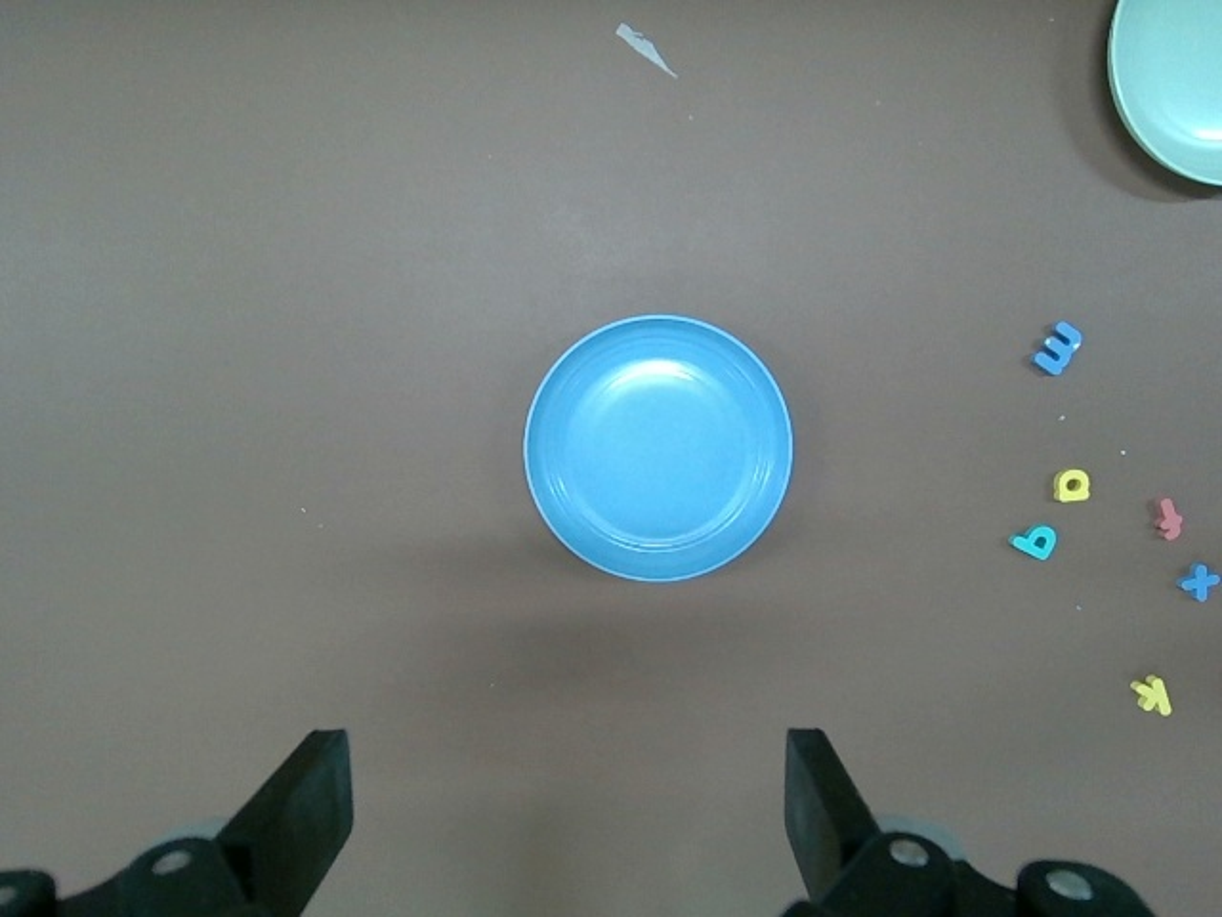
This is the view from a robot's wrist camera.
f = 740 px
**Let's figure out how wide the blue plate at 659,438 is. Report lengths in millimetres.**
197 mm

